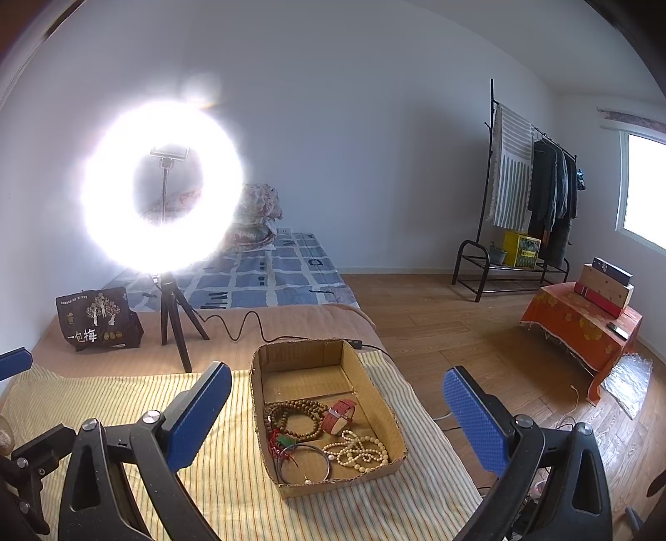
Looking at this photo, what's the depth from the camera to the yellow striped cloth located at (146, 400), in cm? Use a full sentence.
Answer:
The yellow striped cloth located at (146, 400) has a depth from the camera of 32.9 centimetres.
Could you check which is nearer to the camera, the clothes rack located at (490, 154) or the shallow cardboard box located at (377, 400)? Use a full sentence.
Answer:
When the clothes rack located at (490, 154) and the shallow cardboard box located at (377, 400) are compared by distance to the camera, the closer is the shallow cardboard box.
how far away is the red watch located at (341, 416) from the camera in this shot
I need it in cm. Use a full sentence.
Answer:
The estimated depth of the red watch located at (341, 416) from the camera is 31.6 centimetres.
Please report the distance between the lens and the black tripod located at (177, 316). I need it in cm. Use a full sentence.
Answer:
The range from the camera to the black tripod located at (177, 316) is 42.4 centimetres.
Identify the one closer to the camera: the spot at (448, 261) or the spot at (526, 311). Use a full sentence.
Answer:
In the comparison between the spot at (448, 261) and the spot at (526, 311), the closer to the camera is the spot at (526, 311).
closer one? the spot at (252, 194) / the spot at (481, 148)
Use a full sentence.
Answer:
When the spot at (252, 194) and the spot at (481, 148) are compared by distance to the camera, the closer is the spot at (252, 194).
